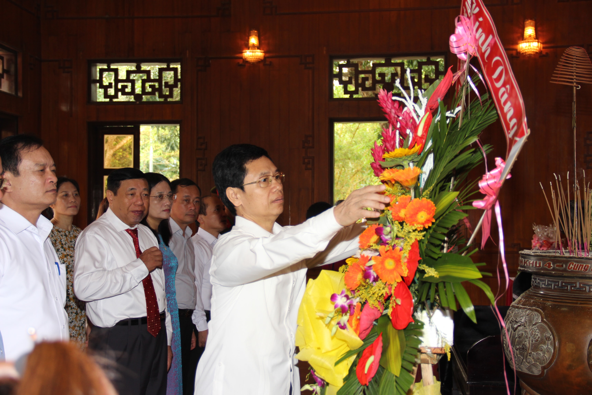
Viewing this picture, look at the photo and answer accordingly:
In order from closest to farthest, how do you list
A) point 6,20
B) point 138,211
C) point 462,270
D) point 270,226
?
point 462,270, point 270,226, point 138,211, point 6,20

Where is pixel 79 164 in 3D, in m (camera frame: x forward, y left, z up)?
(5.03, 2.37, 0.36)

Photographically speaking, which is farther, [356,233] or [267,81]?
[267,81]

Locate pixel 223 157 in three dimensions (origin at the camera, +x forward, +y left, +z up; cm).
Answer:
(146, 23, 13)

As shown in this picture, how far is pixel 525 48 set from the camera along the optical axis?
4.55 meters

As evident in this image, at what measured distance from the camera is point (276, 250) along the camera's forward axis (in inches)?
44.8

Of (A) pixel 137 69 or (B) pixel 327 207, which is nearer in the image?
(B) pixel 327 207

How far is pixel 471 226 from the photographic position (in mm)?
4488

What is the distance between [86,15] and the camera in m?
5.07

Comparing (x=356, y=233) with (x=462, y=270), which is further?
(x=356, y=233)

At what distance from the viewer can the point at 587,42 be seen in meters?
4.58

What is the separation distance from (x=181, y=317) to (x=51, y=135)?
10.6 ft

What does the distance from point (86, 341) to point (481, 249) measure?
96.8 inches

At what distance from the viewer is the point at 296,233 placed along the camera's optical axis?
1120 mm

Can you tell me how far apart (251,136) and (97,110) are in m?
1.74

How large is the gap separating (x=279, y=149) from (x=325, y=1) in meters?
1.64

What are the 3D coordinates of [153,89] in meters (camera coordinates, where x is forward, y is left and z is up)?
(5.00, 1.55, 1.18)

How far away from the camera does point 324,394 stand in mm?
1125

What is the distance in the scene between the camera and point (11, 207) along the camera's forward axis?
1627 millimetres

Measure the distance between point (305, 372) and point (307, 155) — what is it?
2.21 m

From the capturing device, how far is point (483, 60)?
0.90 metres

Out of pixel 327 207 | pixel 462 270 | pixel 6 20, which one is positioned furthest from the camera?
pixel 6 20

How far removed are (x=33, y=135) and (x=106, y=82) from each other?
370 centimetres
